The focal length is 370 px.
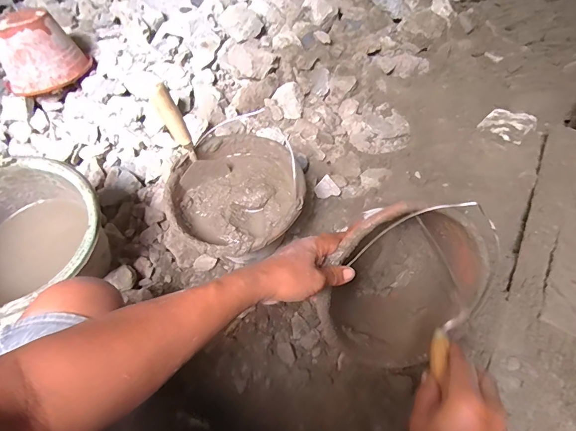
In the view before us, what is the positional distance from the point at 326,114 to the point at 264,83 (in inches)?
7.90

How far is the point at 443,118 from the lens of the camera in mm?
937

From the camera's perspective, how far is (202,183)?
70.8 cm

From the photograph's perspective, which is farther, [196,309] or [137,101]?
[137,101]

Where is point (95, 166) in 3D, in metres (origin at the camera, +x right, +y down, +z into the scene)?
(-0.475, -0.122, 0.923)

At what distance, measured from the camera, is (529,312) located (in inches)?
23.75

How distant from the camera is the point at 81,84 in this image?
1.116m

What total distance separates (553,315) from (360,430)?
354 mm

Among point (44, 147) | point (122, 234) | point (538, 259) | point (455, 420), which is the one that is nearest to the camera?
point (455, 420)

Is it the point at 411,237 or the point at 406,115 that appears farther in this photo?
the point at 406,115

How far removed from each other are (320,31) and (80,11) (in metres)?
0.982

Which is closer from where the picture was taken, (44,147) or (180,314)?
(180,314)

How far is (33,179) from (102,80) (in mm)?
519

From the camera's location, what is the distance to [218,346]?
26.51 inches

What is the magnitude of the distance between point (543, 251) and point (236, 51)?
0.878 metres

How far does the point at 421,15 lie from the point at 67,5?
1335mm

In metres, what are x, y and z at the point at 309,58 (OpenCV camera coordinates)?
(0.062, -0.464, 1.103)

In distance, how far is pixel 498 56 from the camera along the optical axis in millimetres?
1141

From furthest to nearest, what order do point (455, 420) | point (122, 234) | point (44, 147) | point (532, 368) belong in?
point (44, 147) > point (122, 234) > point (532, 368) > point (455, 420)

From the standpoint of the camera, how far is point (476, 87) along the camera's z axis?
101.5cm

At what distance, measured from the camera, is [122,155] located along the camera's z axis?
0.953 meters

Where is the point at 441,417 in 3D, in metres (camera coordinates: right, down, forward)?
(0.141, 0.186, 0.342)

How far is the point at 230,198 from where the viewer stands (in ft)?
2.237
